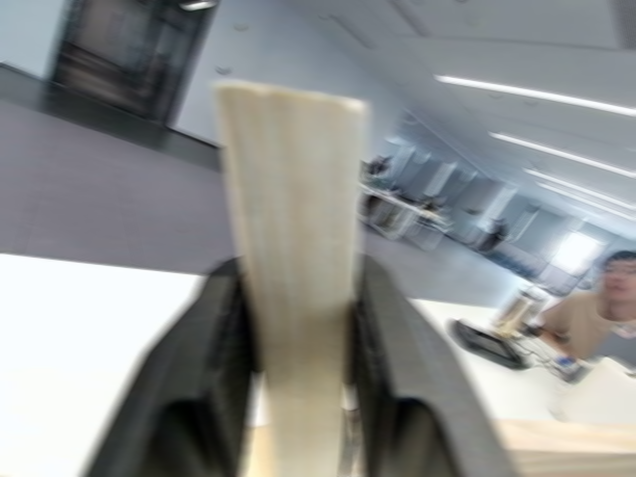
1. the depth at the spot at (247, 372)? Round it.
Roughly 0.07 m.
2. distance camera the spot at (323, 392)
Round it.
Roughly 0.08 m.
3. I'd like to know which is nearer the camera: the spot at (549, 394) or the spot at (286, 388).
The spot at (286, 388).
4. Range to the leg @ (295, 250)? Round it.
Roughly 0.07 m.
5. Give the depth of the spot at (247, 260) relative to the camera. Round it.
Roughly 0.07 m.
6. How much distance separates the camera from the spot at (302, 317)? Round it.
Roughly 0.07 m.
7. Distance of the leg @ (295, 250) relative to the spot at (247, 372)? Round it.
Roughly 0.03 m.
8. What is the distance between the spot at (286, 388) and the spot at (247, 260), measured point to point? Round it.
Roughly 0.04 m.
